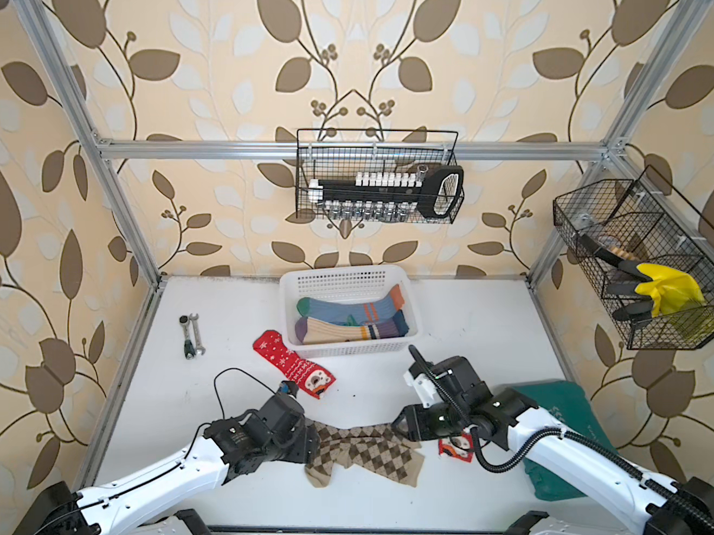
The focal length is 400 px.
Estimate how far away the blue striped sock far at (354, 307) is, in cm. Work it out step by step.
Endpoints: (303, 314), (405, 300)
Physical span ~ 28.1 cm
Span in pixels = sqrt((405 - 303)**2 + (314 - 300)**2) = 103 px
Distance from the camera = focal length * physical span / span in pixels = 400 * 28.1 / 103 = 109.1 cm
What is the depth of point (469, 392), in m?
0.643
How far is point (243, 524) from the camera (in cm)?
79.4
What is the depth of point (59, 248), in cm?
84.2
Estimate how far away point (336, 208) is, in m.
0.886
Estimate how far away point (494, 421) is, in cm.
57.6
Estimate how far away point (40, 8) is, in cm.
74.3
